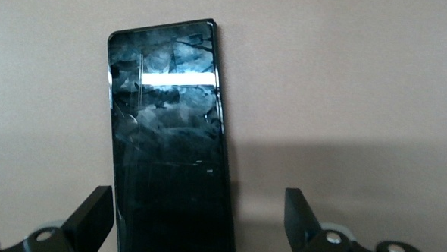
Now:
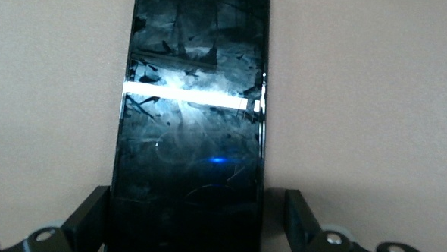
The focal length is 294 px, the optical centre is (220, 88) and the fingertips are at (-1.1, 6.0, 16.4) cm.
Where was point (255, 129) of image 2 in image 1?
[216, 144]
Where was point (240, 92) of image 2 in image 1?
[200, 116]
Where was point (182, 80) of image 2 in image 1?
[154, 112]
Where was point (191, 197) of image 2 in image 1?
[176, 202]
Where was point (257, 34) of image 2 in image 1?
[208, 64]
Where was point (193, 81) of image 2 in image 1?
[162, 112]
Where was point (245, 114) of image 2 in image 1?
[206, 133]
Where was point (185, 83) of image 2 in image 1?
[157, 115]
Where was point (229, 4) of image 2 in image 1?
[182, 43]
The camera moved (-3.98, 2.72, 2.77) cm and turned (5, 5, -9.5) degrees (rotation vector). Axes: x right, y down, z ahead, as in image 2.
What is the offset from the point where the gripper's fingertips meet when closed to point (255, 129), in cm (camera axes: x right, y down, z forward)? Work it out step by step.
In image 1: (216, 144)
Lens distortion: small
Corrected for the turn = (216, 144) rotated by (-5, -5, 9.5) degrees = (178, 168)
Disparity in x = 178 - 255 = -77 px
Pixels from centre = 178 - 220 = -42 px
Depth = (focal length · move right - pixels from centre · move ahead) / disparity = (294 · (-3.98) - (-42) · 2.77) / (-77) = (-1170.12 - (-116.34)) / (-77) = -1053.78 / (-77) = 13.7 cm
Right of the camera = (x - centre x) · depth / focal length = (255 - 220) · 13.7 / 294 = 1.6 cm
Down from the camera = (y - centre y) · depth / focal length = (129 - 88) · 13.7 / 294 = 1.9 cm
Offset = (right, down, depth) - fingertips = (1.6, 1.9, 13.7) - (-1.1, 6.0, 16.4) = (2.7, -4.1, -2.7) cm
Between the fingers? no
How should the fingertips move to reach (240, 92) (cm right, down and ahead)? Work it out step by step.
In image 1: (200, 116)
Lens distortion: small
Corrected for the turn = (200, 116) rotated by (-5, -5, 9.5) degrees = (167, 137)
Disparity in x = 167 - 240 = -73 px
Pixels from centre = 167 - 220 = -53 px
Depth = (focal length · move right - pixels from centre · move ahead) / disparity = (294 · (-3.98) - (-53) · 2.77) / (-73) = (-1170.12 - (-146.81)) / (-73) = -1023.31 / (-73) = 14.0 cm
Right of the camera = (x - centre x) · depth / focal length = (240 - 220) · 14.0 / 294 = 1.0 cm
Down from the camera = (y - centre y) · depth / focal length = (92 - 88) · 14.0 / 294 = 0.2 cm
Offset = (right, down, depth) - fingertips = (1.0, 0.2, 14.0) - (-1.1, 6.0, 16.4) = (2.1, -5.8, -2.4) cm
Between the fingers? no
